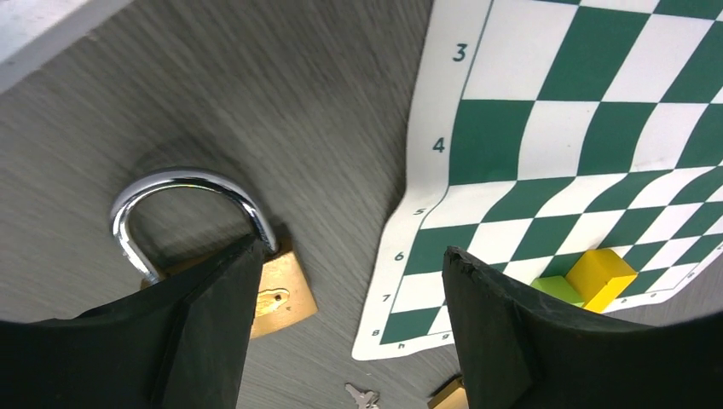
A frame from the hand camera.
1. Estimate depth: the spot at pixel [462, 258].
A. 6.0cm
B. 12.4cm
B. 12.4cm
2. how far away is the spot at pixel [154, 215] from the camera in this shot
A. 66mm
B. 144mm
B. 144mm
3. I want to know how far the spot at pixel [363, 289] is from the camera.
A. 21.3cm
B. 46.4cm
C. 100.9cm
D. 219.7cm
A. 21.3cm
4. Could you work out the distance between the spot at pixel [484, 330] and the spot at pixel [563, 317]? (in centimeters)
2.9cm
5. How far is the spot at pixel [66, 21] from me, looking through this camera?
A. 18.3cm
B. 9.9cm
B. 9.9cm
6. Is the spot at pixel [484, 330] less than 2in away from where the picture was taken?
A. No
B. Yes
A. No
